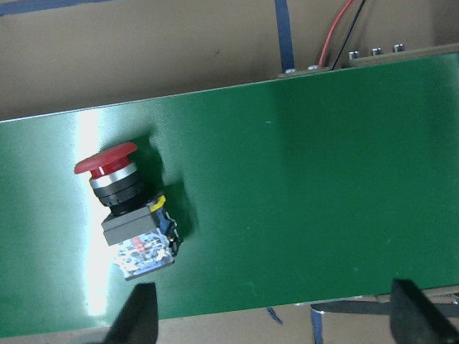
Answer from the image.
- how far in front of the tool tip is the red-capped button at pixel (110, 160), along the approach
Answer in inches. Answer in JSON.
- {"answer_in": 2.6}
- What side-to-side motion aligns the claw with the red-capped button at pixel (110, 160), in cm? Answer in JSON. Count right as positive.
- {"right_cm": -8.8}
